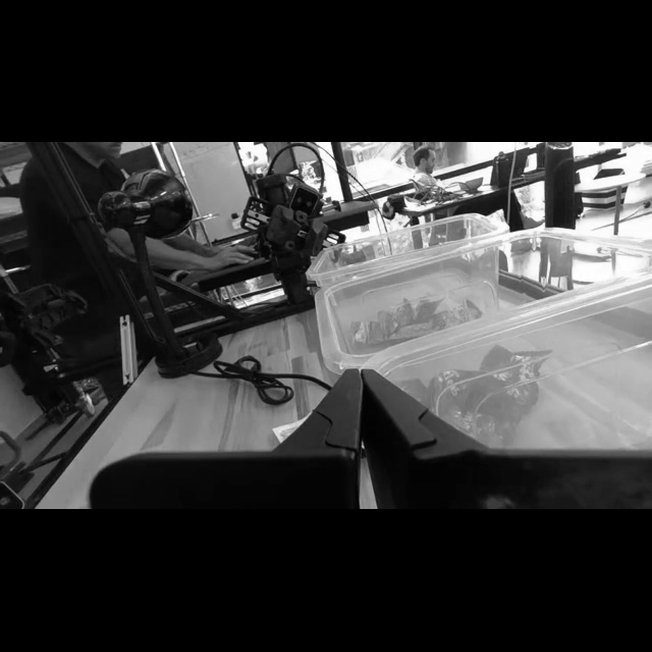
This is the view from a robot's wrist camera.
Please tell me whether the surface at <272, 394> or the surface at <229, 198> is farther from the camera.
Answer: surface at <229, 198>
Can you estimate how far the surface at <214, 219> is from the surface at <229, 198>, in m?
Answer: 0.22
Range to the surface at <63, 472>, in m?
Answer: 0.42
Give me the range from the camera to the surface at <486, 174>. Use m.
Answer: 2.79
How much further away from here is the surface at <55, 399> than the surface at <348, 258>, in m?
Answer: 2.12
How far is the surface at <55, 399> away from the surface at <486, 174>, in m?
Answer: 4.01
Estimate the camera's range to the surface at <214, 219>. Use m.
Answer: 2.88
